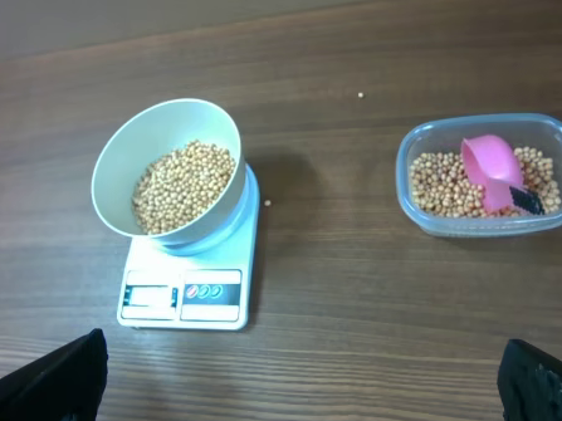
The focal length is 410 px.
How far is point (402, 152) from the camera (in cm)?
39.9
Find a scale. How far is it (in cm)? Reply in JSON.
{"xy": [186, 284], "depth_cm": 44.6}
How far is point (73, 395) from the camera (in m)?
0.081
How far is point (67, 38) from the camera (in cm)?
70.8
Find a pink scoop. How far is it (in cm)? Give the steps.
Position in the image: (488, 156)
Opposite edges: (481, 136), (505, 206)
Span in the image = √((505 − 481)² + (206 − 136)²) = 74 px
True span ≈ 6.7 cm
Depth = focal length × true span ÷ span in the image = 410 × 6.7 ÷ 74 = 37.1 cm
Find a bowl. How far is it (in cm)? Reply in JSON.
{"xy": [536, 131], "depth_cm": 38.9}
